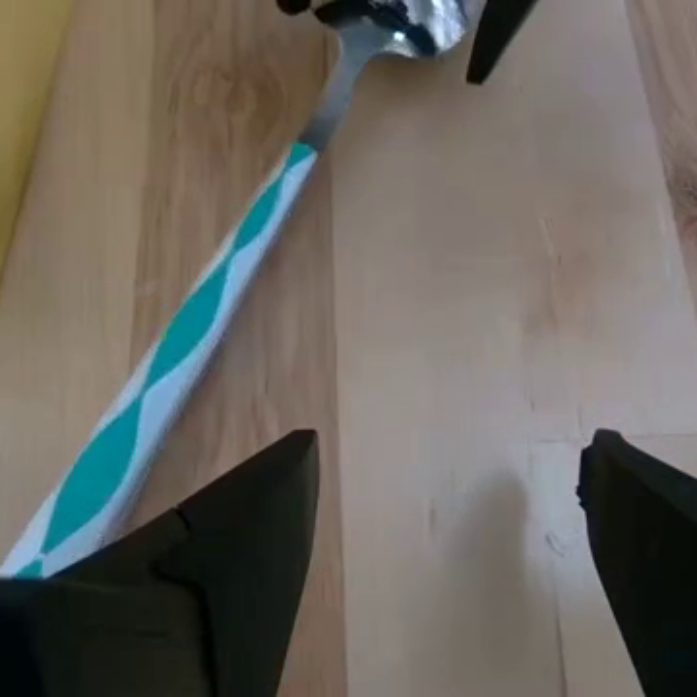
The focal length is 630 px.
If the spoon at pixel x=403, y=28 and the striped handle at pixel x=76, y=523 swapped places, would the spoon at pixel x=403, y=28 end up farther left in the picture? yes
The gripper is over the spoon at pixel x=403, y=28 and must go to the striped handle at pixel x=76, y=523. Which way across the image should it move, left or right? left
